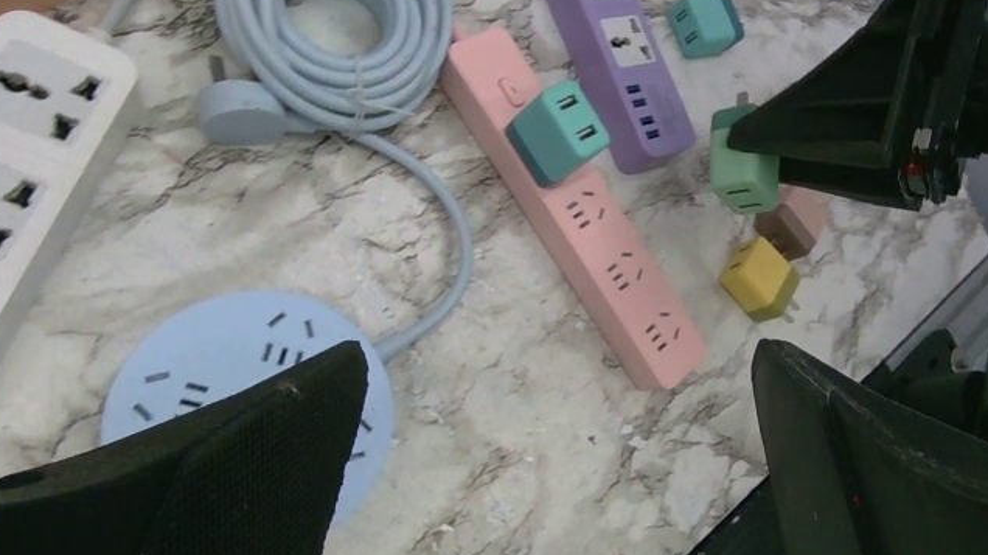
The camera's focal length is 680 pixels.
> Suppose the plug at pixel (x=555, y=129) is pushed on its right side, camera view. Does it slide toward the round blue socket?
yes
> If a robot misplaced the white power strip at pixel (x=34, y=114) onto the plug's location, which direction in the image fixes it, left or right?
left
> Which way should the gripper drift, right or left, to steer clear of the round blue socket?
right
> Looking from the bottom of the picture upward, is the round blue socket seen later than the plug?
no
